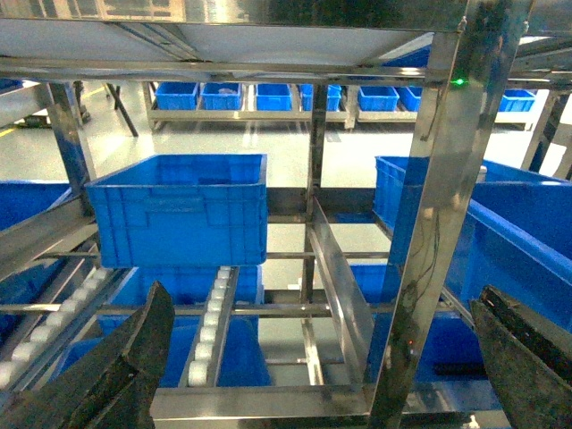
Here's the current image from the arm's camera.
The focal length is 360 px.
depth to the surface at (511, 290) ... 457 millimetres.
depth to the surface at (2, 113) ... 752 millimetres.
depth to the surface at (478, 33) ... 210 millimetres.
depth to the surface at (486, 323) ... 93 millimetres.
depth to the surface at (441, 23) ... 208 millimetres.
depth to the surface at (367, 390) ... 410 millimetres.
